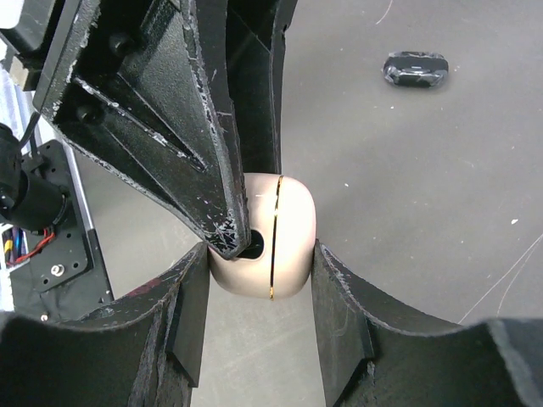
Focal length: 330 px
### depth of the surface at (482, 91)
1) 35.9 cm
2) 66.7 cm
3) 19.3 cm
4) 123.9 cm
1)

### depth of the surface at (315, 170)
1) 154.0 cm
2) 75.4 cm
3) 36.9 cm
3)

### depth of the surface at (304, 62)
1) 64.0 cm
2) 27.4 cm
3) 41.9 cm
3)

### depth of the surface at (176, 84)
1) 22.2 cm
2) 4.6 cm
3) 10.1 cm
3)

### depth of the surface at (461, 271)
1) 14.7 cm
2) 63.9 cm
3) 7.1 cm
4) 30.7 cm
4)

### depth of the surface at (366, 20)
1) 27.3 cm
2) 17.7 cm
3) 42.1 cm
3)

